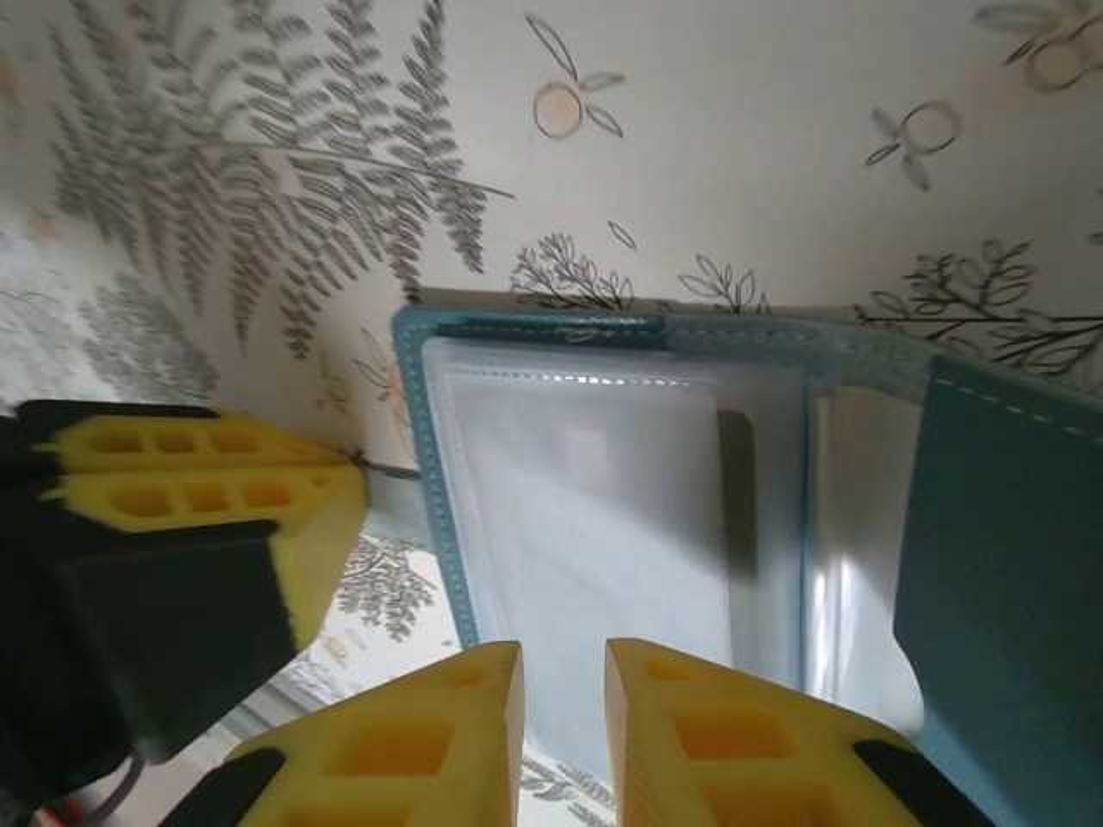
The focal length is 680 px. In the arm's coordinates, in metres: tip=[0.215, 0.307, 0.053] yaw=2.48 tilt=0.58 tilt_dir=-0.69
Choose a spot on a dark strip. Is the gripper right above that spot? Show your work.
Dark strip: at (736, 500)
Spot straight below the gripper: (669, 544)
Error right in the picture: about 0.012 m
Error up in the picture: about 0.013 m
Picture right, in the arm's axes = (cos(yaw), sin(yaw)) = (cos(2.48), sin(2.48)) = (-0.789, 0.614)
Picture up, in the arm's axes = (-sin(yaw), cos(yaw)) = (-0.614, -0.789)
Move = error right * picture right + error up * picture up = 0.012 * (-0.789, 0.614) + 0.013 * (-0.614, -0.789) = (-0.017, -0.003) m
Target = tip + move = (0.215, 0.307) + (-0.017, -0.003) = (0.198, 0.304) m
Length of the move = sqrt((-0.017)^2 + (-0.003)^2) = 0.017 m
Lined up (within 0.02 m)? 0.017 < 0.02, so yes
